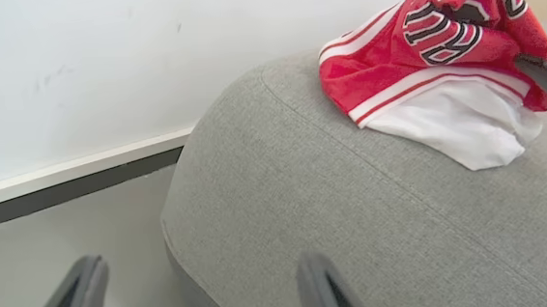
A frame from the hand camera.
Input: Compute the depth of the spot at (279, 206) in camera coordinates.
Output: 42.2 cm from the camera.
Input: Compute the depth of the spot at (71, 300) in camera coordinates.
Output: 8.4 cm from the camera.
Input: Compute the depth of the spot at (137, 209) in camera coordinates.
Output: 72.2 cm from the camera.
Input: Compute the depth of the spot at (314, 141) in camera coordinates.
Output: 42.1 cm from the camera.
Input: Compute the depth of the spot at (484, 59) in camera coordinates.
Output: 41.5 cm from the camera.
Input: Compute the depth of the spot at (411, 239) in camera coordinates.
Output: 37.7 cm from the camera.
Input: What's the depth of the spot at (534, 233) in this frame?
Output: Roughly 37.5 cm from the viewpoint.
